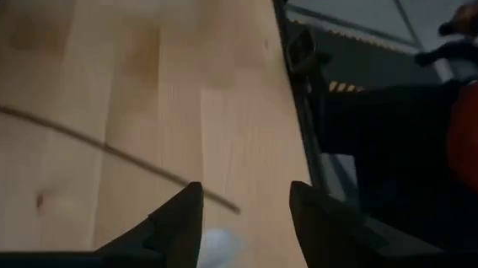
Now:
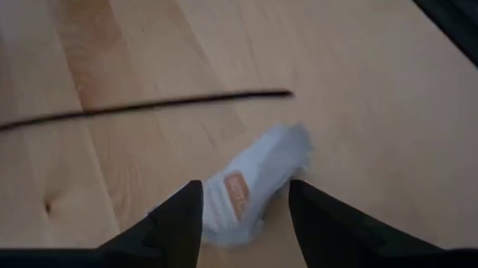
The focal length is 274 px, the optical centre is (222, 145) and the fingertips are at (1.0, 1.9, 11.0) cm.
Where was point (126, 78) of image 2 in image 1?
[146, 141]
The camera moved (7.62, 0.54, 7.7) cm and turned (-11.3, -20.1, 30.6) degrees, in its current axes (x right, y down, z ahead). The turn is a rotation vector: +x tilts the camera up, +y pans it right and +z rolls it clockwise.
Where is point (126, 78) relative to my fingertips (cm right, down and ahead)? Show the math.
Match in image 1: (146, 141)
Lens distortion: small
Corrected for the turn = (146, 141) rotated by (11.3, 20.1, -30.6) degrees = (234, 103)
Disparity in x = 234 - 126 = 108 px
Pixels from centre = 234 - 222 = 12 px
Depth = (focal length × move right - pixels from centre × move ahead) / disparity = (274 × 7.62 - 12 × 7.7) / 108 = (2087.88 - 92.4) / 108 = 1995.48 / 108 = 18.5 cm
Right of the camera = (x - centre x) × depth / focal length = (126 - 222) × 18.5 / 274 = -6.5 cm
Down from the camera = (y - centre y) × depth / focal length = (78 - 145) × 18.5 / 274 = -4.5 cm
Offset = (right, down, depth) - fingertips = (-6.5, -4.5, 18.5) - (1.0, 1.9, 11.0) = (-7.5, -6.4, 7.5) cm
Between the fingers? no
